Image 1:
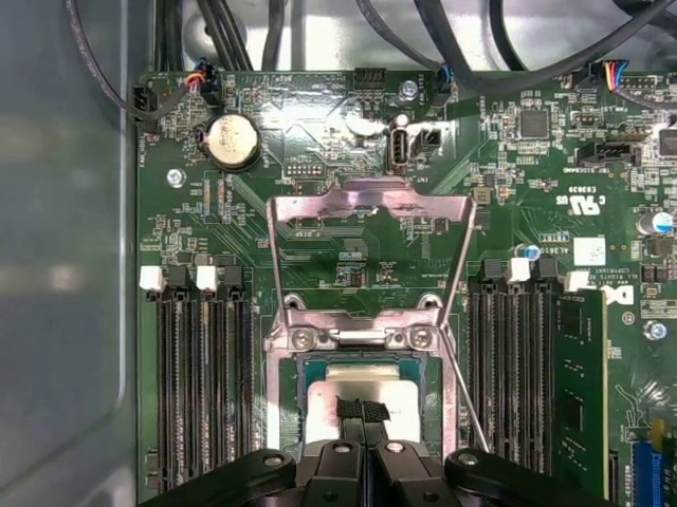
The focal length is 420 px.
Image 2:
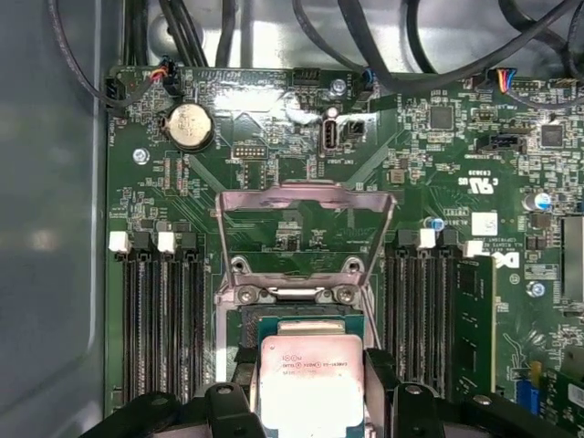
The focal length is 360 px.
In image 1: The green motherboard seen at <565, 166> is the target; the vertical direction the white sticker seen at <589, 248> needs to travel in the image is up.
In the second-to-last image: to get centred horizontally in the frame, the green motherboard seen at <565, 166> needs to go left.
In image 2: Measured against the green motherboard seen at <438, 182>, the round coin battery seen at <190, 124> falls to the left in the image.
